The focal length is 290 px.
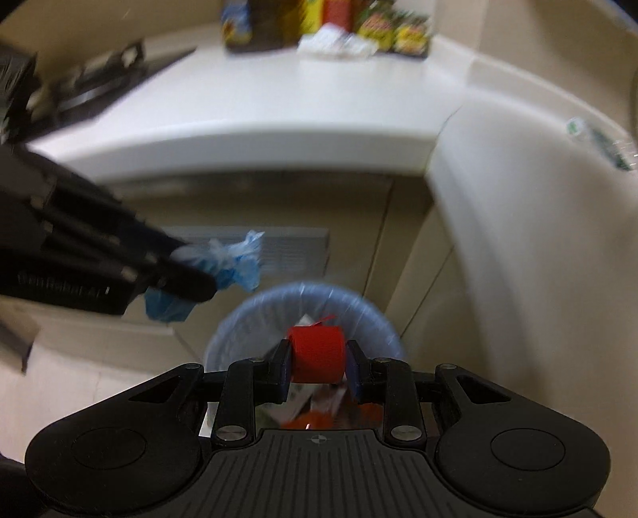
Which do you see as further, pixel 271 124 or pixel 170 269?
pixel 271 124

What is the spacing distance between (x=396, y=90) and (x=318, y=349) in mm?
298

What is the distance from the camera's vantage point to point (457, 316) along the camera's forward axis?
0.752 feet

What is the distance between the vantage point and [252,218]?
31.4 cm

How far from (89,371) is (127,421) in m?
1.18

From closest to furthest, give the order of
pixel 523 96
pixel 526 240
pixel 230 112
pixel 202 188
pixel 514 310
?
1. pixel 514 310
2. pixel 526 240
3. pixel 230 112
4. pixel 202 188
5. pixel 523 96

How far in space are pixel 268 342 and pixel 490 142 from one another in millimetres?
374

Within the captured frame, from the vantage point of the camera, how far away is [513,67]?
0.29m

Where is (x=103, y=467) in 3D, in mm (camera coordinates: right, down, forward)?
(-40, 37, 37)

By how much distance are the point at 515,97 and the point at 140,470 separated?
0.53 metres

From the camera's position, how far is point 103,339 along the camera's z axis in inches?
25.58

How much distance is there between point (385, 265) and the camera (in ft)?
1.22

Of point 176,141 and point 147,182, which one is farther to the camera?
point 147,182

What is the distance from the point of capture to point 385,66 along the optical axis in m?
0.36

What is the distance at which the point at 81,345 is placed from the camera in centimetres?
72.1

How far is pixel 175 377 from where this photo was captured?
0.08 metres

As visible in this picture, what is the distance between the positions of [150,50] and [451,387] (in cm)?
90.2

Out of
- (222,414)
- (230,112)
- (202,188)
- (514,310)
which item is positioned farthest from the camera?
(202,188)

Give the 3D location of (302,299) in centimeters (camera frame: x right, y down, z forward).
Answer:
(-1.5, 3.8, 40.9)

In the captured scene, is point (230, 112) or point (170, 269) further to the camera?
point (230, 112)

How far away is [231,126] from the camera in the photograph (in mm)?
218

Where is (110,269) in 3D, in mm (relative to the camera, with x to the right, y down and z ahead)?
(-78, -1, 97)

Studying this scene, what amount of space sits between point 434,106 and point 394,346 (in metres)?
0.28
